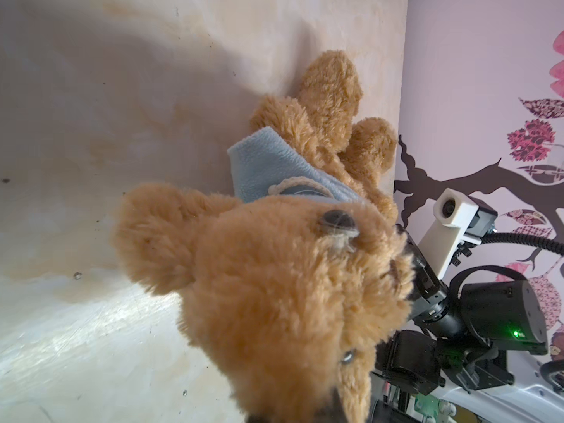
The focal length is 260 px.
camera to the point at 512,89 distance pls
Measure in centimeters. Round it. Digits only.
55
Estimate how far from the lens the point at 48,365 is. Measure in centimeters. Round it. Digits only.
14
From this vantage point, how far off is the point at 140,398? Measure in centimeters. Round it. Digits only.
18
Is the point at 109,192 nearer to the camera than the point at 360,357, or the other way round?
point at 360,357
